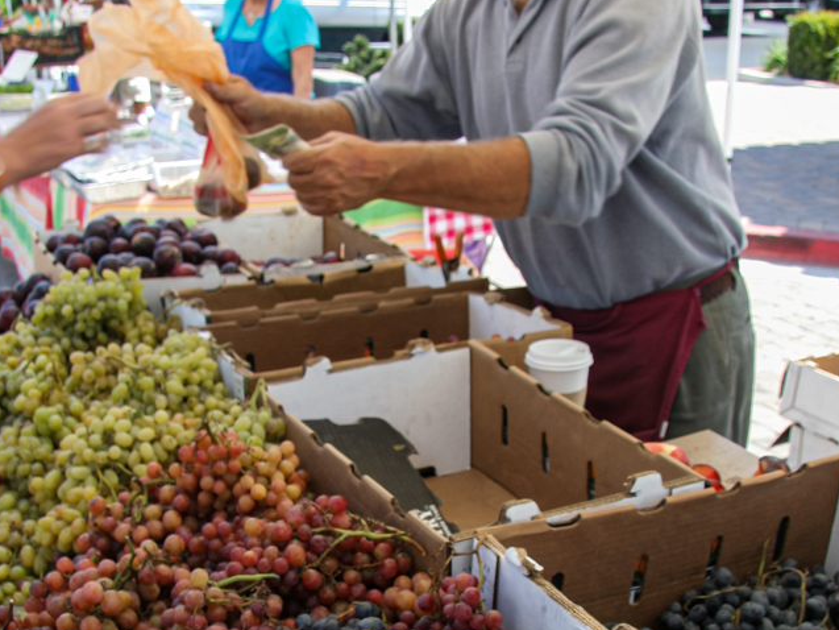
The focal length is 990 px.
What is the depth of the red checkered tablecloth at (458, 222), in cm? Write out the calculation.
Edges: (423, 228), (494, 227)
True size ≈ 38.1 cm
Apparent size = sqrt((494 - 423)^2 + (228 - 227)^2) = 71 px
Distance = focal length * true size / apparent size = 990 * 38.1 / 71 = 531.3 cm
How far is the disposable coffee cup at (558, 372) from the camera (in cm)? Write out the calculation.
Edges: (525, 362), (593, 362)
True size ≈ 16.7 cm
Apparent size = 593 - 525 = 68 px
Distance = focal length * true size / apparent size = 990 * 16.7 / 68 = 243.1 cm
